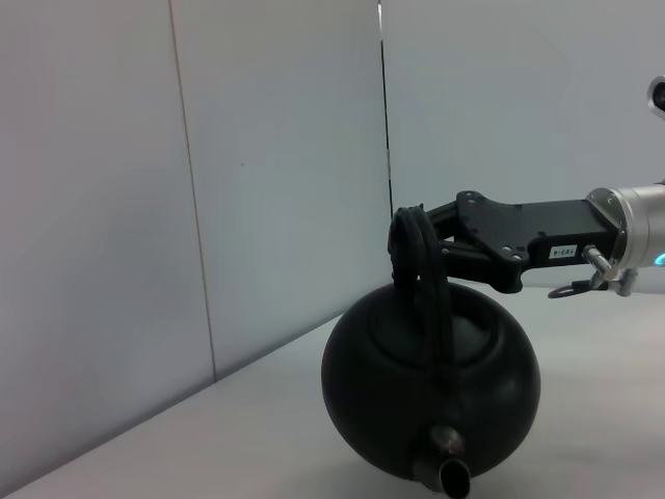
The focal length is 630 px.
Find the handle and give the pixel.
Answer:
(421, 281)

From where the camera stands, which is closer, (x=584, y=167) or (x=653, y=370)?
(x=653, y=370)

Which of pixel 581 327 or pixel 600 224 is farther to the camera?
pixel 581 327

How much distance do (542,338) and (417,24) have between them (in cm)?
47.2

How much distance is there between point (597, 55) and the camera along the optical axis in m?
0.782

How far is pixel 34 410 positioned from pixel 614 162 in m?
0.704

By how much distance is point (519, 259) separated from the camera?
0.365m

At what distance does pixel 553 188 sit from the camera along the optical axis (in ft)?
2.787

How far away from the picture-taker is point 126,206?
0.545 m

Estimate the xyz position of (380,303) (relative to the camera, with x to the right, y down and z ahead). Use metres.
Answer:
(0.033, 0.030, 0.374)

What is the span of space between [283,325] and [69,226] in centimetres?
30.6

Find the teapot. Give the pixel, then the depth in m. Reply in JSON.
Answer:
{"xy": [431, 379], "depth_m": 0.330}

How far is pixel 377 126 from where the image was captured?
0.920 meters

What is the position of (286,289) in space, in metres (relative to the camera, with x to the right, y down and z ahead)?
(-0.046, 0.045, 0.747)

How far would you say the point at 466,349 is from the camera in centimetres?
33.9

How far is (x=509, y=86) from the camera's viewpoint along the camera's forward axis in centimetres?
84.3

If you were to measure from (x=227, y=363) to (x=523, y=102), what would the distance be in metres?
0.512

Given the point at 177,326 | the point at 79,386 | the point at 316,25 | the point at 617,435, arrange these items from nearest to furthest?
the point at 617,435, the point at 79,386, the point at 177,326, the point at 316,25

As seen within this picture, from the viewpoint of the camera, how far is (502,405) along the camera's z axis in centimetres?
33.1
